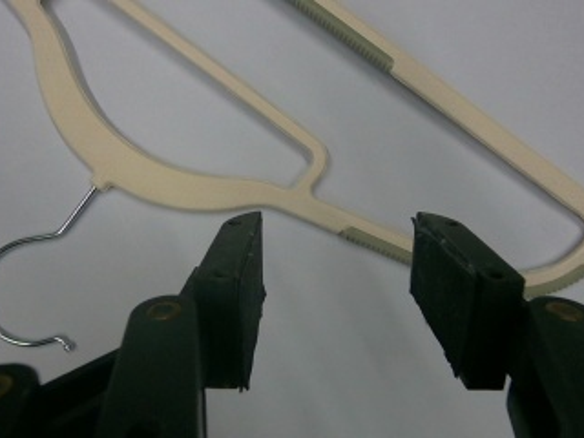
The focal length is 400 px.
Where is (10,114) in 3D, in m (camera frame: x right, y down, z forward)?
(-0.128, -0.048, 0.183)

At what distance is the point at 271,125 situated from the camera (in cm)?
18.5

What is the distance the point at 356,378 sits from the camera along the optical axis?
177 mm

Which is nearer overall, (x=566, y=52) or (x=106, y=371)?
(x=106, y=371)

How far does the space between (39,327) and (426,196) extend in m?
0.183

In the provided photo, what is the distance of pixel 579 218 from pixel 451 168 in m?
0.066

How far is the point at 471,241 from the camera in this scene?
0.275 ft

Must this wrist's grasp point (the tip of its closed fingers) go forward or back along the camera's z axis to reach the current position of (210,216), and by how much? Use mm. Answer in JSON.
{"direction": "forward", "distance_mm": 69}

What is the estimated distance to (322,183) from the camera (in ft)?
0.600

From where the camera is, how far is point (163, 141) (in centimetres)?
18.3

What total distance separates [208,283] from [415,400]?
5.71 inches

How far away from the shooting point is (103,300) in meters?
0.178

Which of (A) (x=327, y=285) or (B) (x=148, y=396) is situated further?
(A) (x=327, y=285)

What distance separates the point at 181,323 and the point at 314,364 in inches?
4.94

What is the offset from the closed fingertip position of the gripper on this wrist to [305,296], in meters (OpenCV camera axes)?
(-0.006, 0.029, 0.067)

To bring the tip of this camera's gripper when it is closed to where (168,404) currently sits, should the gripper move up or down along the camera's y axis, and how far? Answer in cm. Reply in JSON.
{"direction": "down", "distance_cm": 1.6}

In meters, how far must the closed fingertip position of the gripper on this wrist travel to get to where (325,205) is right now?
0.071

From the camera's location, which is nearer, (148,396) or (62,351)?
(148,396)

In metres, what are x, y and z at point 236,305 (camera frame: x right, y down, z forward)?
(-0.010, 0.015, 0.071)

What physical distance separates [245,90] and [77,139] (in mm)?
79

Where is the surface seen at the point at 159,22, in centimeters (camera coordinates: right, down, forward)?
(-6.2, -9.2, 18.7)

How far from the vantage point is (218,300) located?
0.233 feet

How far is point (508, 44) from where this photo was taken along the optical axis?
190 millimetres

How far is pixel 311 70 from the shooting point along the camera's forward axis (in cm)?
18.7

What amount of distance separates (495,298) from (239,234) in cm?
5.3
